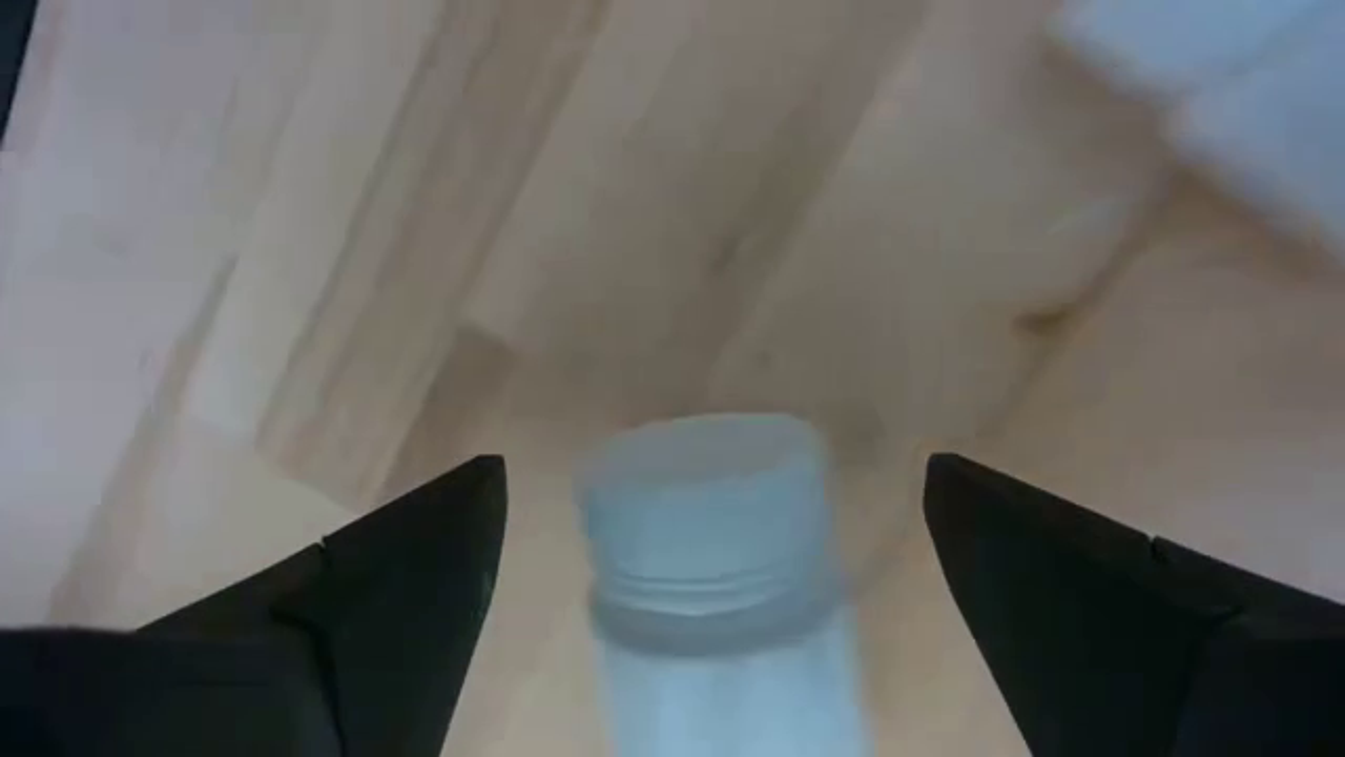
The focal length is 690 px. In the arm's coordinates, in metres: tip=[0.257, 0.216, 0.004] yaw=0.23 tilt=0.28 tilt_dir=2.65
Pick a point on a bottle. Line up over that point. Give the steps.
Bottle: pixel (721, 608)
Where the gripper would land: (731, 494)
Gap right in the image ≈ 0.000 m
Gap up in the image ≈ -0.012 m
Image right, in the arm's axes = (cos(yaw), sin(yaw)) = (cos(0.23), sin(0.23)) = (0.974, 0.228)
Image up, in the arm's axes = (-sin(yaw), cos(yaw)) = (-0.228, 0.974)
Move = gap right · image right + gap up · image up = 0.000 · (0.974, 0.228) + (-0.012) · (-0.228, 0.974) = (0.003, -0.012) m
Goal = tip + move = (0.257, 0.216) + (0.003, -0.012) = (0.260, 0.204) m
Distance to move = √(0.003² + (-0.012)²) = 0.012 m
Lined up to begin with (within 0.02 m)? 0.012 < 0.02, so yes
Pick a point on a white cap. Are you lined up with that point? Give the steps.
White cap: pixel (702, 486)
Where the gripper would land: (731, 494)
Gap right in the image ≈ -0.003 m
Gap up in the image ≈ 0.005 m
Image right, in the arm's axes = (cos(yaw), sin(yaw)) = (cos(0.23), sin(0.23)) = (0.974, 0.228)
Image up, in the arm's axes = (-sin(yaw), cos(yaw)) = (-0.228, 0.974)
Move = gap right · image right + gap up · image up = -0.003 · (0.974, 0.228) + 0.005 · (-0.228, 0.974) = (-0.004, 0.004) m
Goal = tip + move = (0.257, 0.216) + (-0.004, 0.004) = (0.253, 0.220) m
Distance to move = √((-0.004)² + 0.004²) = 0.006 m
Lined up (within 0.02 m)? 0.006 < 0.02, so yes
